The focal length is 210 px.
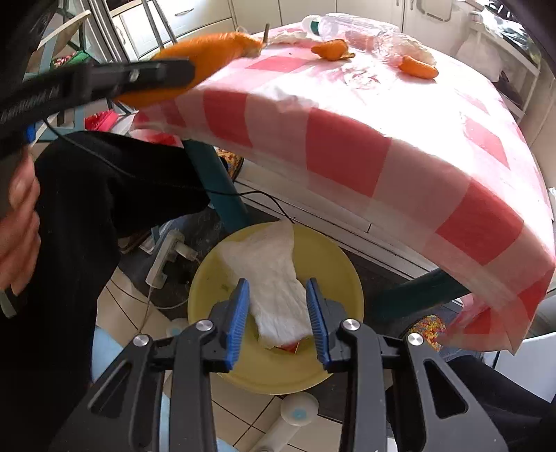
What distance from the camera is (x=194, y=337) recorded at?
0.221 ft

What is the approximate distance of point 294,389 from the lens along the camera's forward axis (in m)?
0.193

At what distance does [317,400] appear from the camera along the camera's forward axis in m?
0.364

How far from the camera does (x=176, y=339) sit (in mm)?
70

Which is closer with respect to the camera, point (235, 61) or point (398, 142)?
point (398, 142)

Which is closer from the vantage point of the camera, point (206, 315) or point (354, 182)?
point (354, 182)

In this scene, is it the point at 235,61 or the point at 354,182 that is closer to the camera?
the point at 354,182

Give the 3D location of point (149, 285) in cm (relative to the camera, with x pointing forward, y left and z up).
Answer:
(51.9, 36.9, -15.0)

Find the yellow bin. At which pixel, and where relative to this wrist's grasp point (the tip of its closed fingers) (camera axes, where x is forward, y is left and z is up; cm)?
[333,274], offset (14.6, -7.3, -1.8)

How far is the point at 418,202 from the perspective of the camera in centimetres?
11.5

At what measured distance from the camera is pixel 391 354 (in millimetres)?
63

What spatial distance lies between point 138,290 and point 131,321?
0.098m

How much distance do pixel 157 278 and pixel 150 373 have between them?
0.513m

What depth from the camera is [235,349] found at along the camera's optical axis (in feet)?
0.236

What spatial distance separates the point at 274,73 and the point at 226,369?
0.717ft

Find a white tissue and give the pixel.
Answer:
[274, 278]

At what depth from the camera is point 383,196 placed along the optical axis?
132 millimetres

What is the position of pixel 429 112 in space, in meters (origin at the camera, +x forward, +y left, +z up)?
(0.119, -0.121, 0.097)

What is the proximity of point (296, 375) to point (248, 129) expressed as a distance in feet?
0.898
